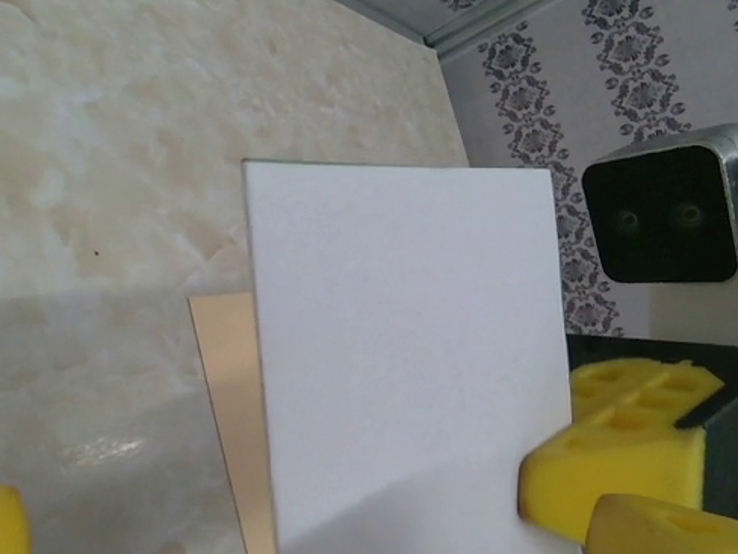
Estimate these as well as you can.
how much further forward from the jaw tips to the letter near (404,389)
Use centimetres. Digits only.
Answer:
2.9
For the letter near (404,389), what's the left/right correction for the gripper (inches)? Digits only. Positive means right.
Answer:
+0.7
